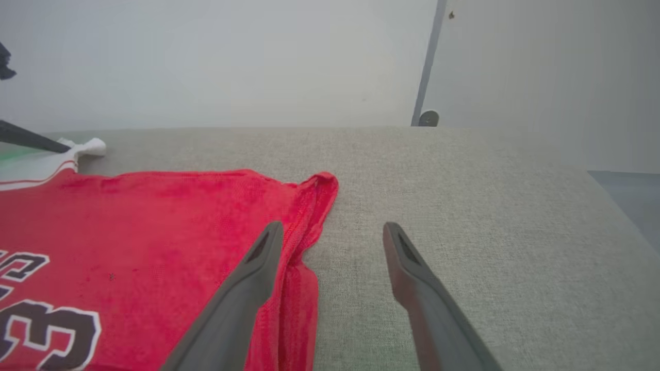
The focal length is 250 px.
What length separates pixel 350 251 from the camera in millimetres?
192

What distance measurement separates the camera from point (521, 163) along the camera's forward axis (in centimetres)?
27.7

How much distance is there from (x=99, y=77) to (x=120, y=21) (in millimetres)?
134

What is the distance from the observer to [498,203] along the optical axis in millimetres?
230

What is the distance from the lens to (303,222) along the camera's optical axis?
0.647 ft

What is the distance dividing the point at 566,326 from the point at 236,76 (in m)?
0.55

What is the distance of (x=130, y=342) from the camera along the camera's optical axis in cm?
14.7

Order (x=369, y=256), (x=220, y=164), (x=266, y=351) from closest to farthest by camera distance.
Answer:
(x=266, y=351)
(x=369, y=256)
(x=220, y=164)

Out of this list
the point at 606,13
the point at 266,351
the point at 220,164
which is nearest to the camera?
the point at 266,351

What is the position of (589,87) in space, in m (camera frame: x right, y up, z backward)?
(0.504, 0.227, -0.472)

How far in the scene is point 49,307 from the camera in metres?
0.16

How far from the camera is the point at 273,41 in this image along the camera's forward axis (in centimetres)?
42.7

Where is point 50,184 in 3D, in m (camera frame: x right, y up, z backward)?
(-0.282, 0.020, -0.244)

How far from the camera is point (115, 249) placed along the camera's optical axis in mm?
192

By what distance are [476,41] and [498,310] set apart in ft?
1.61

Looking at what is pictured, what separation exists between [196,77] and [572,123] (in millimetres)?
780

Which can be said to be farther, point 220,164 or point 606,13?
point 606,13

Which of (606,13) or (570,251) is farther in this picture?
(606,13)

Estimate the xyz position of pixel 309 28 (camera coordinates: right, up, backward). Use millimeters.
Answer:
(-34, 287, -411)

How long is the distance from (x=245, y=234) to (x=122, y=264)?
0.09m

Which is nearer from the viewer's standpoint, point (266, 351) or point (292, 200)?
point (266, 351)

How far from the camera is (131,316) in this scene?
6.19 inches

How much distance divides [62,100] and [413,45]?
71.9cm
